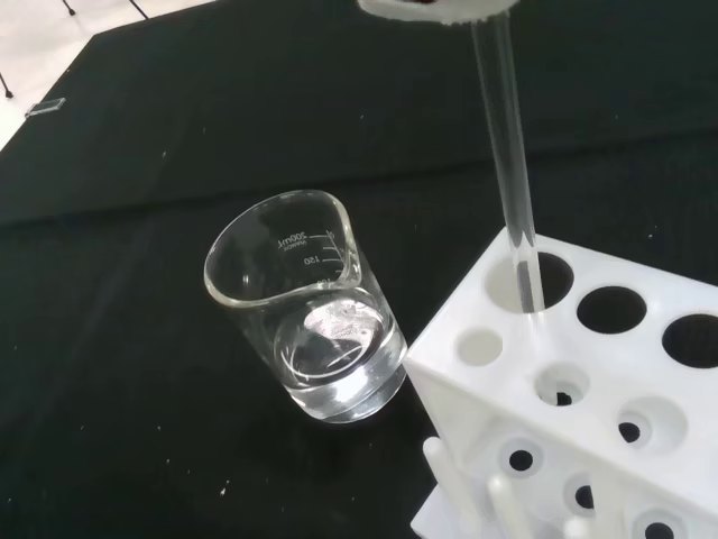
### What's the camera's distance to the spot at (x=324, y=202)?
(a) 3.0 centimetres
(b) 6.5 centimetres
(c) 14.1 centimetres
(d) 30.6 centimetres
d

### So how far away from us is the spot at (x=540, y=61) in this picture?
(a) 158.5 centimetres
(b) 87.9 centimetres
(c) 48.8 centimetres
c

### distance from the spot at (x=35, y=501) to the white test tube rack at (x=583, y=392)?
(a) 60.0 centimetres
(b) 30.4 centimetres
b

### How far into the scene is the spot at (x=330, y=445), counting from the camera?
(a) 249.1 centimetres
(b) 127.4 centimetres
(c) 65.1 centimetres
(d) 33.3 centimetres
d

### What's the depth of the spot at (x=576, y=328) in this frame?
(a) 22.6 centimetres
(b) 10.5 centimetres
a

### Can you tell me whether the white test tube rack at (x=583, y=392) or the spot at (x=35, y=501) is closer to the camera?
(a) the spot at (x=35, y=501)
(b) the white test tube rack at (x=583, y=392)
b

